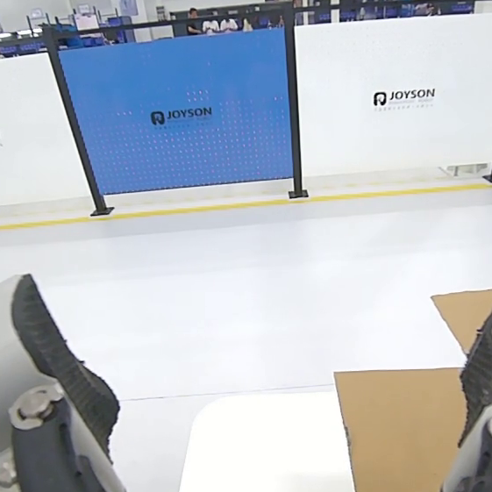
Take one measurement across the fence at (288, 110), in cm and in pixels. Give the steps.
True span ≈ 113.7 cm
Edge pixels: (281, 9), (295, 195)
Apparent span = sqrt((295 - 281)^2 + (195 - 9)^2) = 187 px
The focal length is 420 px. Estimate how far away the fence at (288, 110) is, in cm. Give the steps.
Depth = focal length * true span / apparent span = 420 * 113.7 / 187 = 255.4 cm
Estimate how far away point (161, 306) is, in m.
1.912
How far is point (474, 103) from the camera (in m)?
2.724
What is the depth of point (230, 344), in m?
1.663
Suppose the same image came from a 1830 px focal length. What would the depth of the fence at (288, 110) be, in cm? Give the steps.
Depth = focal length * true span / apparent span = 1830 * 113.7 / 187 = 1112.7 cm
